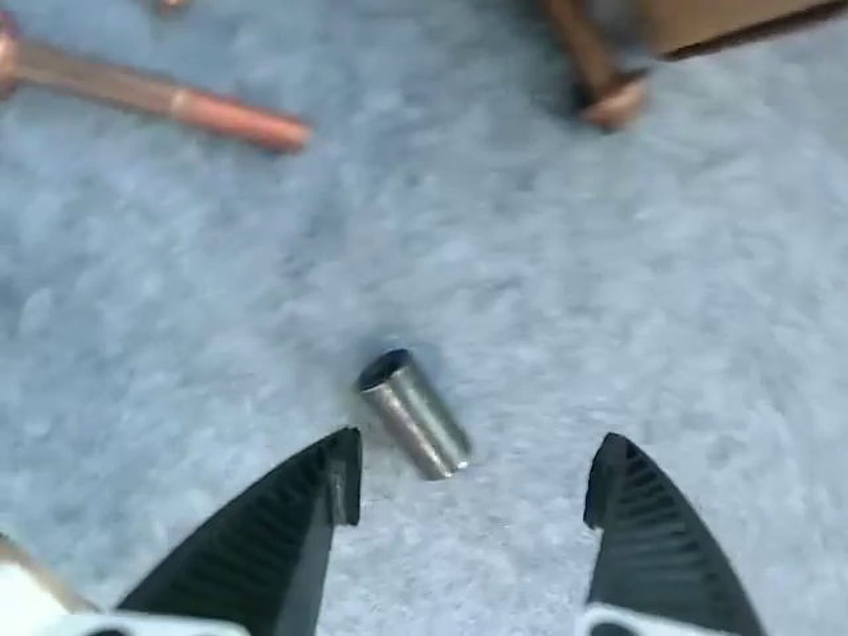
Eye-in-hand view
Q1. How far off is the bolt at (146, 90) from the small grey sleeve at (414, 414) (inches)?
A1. It's about 4.0 in.

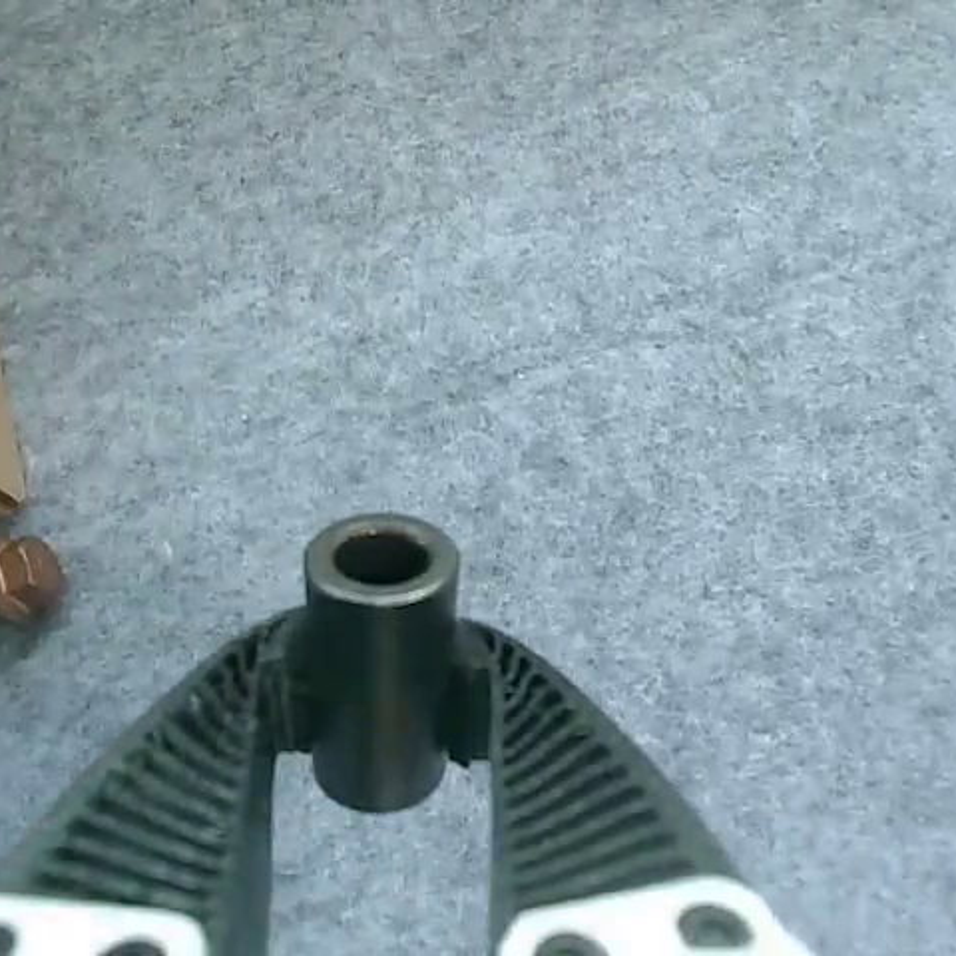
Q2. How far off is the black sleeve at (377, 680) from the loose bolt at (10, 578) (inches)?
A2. It's about 4.6 in.

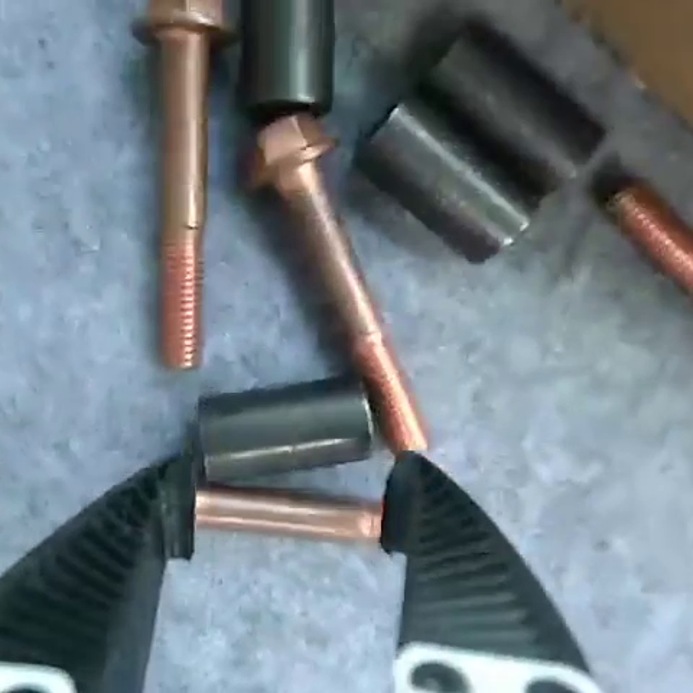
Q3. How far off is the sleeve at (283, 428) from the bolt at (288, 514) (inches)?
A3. It's about 0.8 in.

